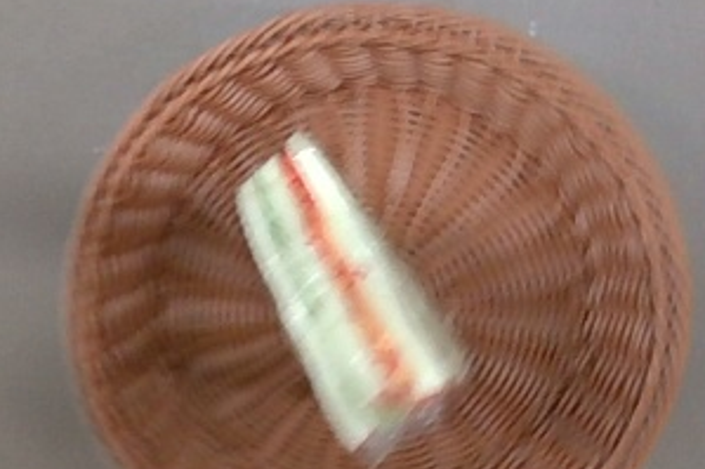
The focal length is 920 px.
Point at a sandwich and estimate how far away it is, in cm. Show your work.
Pixel: (340, 295)
Edges: (289, 331), (395, 257)
Apparent size = sqrt((395 - 289)**2 + (331 - 257)**2) = 129 px
True size ~ 5.6 cm
Depth = focal length * true size / apparent size = 920 * 5.6 / 129 = 39.9 cm
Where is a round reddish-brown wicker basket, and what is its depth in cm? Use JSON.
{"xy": [614, 375], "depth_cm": 44.7}
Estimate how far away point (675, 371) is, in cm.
42.7
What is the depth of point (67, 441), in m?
0.506
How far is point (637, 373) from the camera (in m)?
0.434
